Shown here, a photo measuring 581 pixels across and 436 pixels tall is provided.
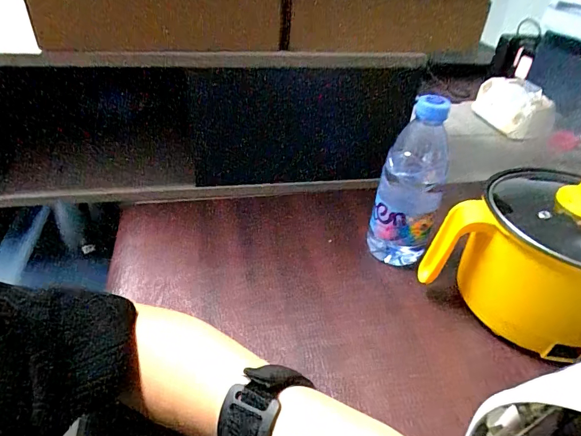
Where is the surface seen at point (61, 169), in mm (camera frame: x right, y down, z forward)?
(-305, -65, 528)

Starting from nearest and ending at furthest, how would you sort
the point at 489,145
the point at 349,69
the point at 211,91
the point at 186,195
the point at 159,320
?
the point at 159,320, the point at 211,91, the point at 349,69, the point at 186,195, the point at 489,145

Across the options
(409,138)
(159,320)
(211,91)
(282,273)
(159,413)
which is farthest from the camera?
(282,273)

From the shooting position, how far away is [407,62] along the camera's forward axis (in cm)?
52.2

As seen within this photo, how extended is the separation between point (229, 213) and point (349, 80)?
258mm

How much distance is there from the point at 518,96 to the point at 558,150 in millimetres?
161

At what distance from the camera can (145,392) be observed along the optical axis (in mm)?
264

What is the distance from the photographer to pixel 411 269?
1.609ft

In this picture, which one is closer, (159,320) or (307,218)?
(159,320)

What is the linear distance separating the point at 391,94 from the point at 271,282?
1.214 ft

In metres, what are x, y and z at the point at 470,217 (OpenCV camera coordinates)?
(0.177, -0.001, 0.399)

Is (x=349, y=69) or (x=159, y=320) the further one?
(x=349, y=69)

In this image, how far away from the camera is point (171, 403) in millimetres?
258

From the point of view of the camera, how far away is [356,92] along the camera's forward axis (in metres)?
0.540

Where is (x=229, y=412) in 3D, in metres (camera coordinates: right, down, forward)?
(-0.034, 0.108, 0.223)

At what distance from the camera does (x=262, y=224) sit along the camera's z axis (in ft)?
2.093

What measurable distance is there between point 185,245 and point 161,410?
0.408 m

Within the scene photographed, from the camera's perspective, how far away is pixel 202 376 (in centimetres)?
26.8

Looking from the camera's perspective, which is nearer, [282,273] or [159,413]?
[159,413]

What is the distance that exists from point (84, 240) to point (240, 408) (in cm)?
50.5

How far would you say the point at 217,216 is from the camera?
23.94 inches

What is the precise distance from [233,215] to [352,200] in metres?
0.191

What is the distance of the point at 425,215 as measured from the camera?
0.445 m
